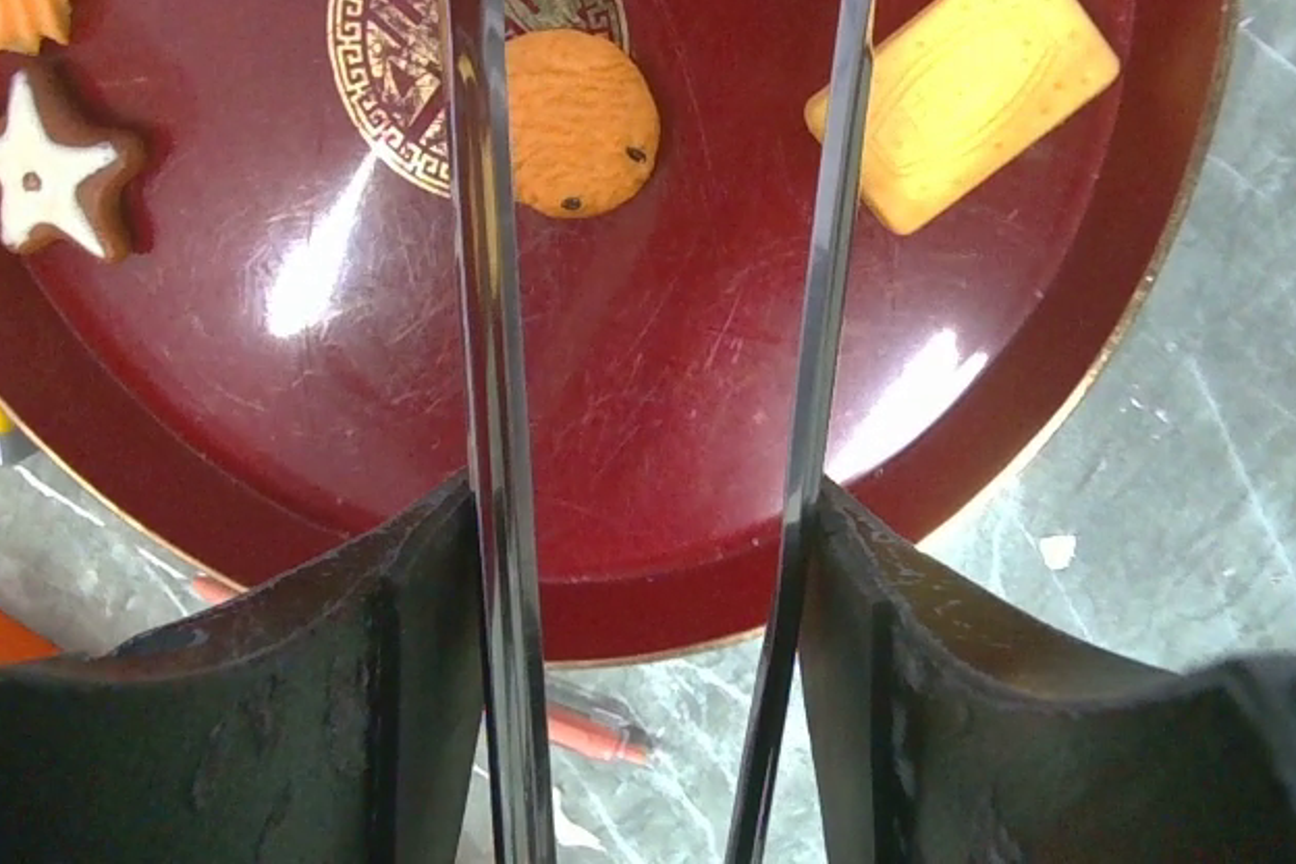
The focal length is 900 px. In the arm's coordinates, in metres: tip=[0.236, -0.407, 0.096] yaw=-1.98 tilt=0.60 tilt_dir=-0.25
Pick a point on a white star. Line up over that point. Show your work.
White star: at (42, 169)
Spot straight below the gripper: (693, 353)
Offset right in the image: about -0.158 m
Offset up in the image: about 0.042 m
Image right, in the arm's axes = (cos(yaw), sin(yaw)) = (cos(-1.98), sin(-1.98)) = (-0.398, -0.917)
Image up, in the arm's axes = (-sin(yaw), cos(yaw)) = (0.917, -0.398)
Move = offset right * image right + offset up * image up = -0.158 * (-0.398, -0.917) + 0.042 * (0.917, -0.398) = (0.101, 0.128) m
Target = tip + move = (0.236, -0.407) + (0.101, 0.128) = (0.337, -0.279) m
Length of the move = sqrt(0.101^2 + 0.128^2) = 0.163 m
Lined up before the move (within 0.02 m)? 0.163 >= 0.02, so no
